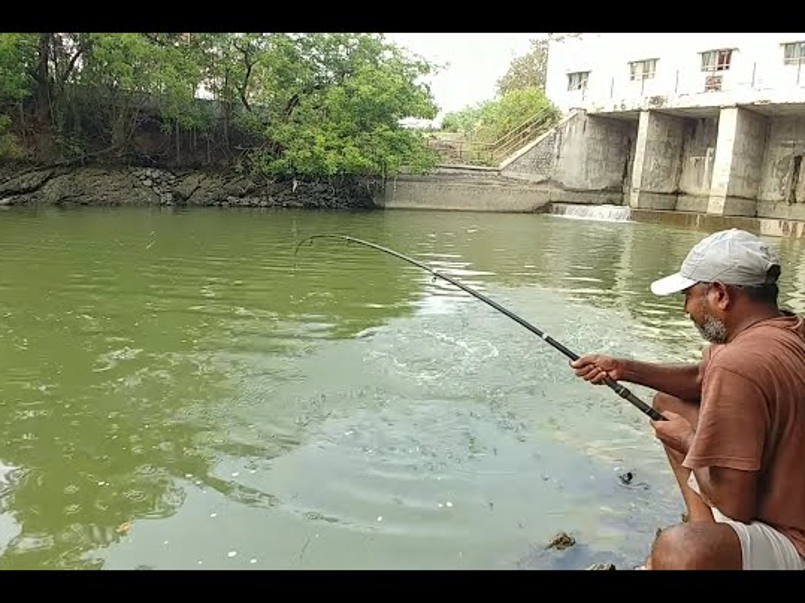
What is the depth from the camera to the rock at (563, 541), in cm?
309.8
